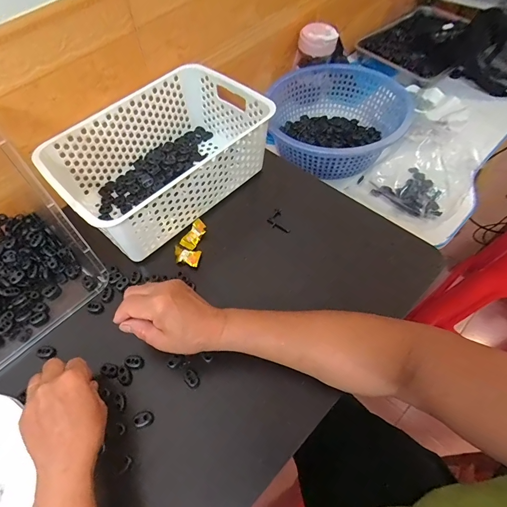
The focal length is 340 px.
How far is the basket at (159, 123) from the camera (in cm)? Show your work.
Endpoints: (78, 214), (246, 86)
Physical size ≈ 32.9 cm
Size in the image = √((246 − 78)² + (214 − 86)²) = 211 px
Distance = focal length × physical size / size in the image = 340 × 32.9 / 211 = 53.0 cm
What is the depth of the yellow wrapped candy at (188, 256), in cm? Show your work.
Endpoints: (174, 252), (200, 259)
Physical size ≈ 3.9 cm
Size in the image = √((200 − 174)² + (259 − 252)²) = 27 px
Distance = focal length × physical size / size in the image = 340 × 3.9 / 27 = 49.1 cm
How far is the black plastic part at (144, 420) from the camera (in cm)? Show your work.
Endpoints: (133, 419), (154, 419)
Physical size ≈ 2.3 cm
Size in the image = 154 − 133 = 21 px
Distance = focal length × physical size / size in the image = 340 × 2.3 / 21 = 37.2 cm
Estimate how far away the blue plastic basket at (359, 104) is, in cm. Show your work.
Endpoints: (269, 120), (412, 119)
Physical size ≈ 28.8 cm
Size in the image = √((412 − 269)² + (120 − 119)²) = 143 px
Distance = focal length × physical size / size in the image = 340 × 28.8 / 143 = 68.5 cm
